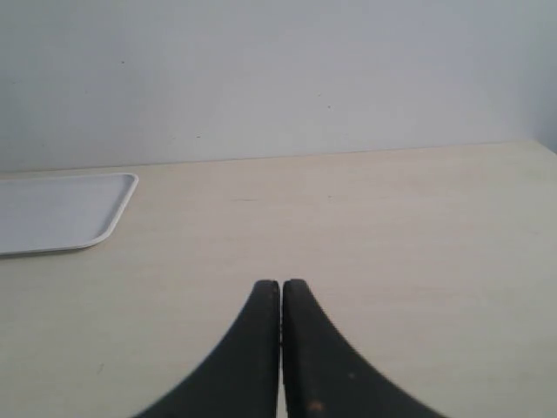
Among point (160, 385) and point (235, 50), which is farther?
point (235, 50)

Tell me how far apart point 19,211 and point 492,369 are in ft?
1.884

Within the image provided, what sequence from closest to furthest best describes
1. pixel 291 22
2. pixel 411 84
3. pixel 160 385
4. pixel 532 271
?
pixel 160 385 < pixel 532 271 < pixel 291 22 < pixel 411 84

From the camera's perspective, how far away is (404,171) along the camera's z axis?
634mm

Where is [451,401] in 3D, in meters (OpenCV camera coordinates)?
(0.124, 0.149, 0.308)

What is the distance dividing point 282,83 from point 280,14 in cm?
9.5

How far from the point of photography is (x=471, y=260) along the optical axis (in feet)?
1.455

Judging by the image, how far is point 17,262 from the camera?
1.569 feet

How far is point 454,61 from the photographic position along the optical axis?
63.6 centimetres

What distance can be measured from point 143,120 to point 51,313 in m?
0.341

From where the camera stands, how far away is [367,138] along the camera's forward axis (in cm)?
69.4

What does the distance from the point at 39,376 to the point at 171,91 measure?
421mm

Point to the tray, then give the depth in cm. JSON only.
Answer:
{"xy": [61, 213], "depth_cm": 56.7}

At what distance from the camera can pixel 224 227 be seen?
0.520 m

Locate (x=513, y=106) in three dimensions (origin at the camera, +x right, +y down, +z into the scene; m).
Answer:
(0.370, -0.132, 0.677)

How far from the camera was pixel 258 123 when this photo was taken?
673 mm

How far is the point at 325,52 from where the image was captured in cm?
62.2

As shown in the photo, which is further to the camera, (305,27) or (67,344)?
(305,27)
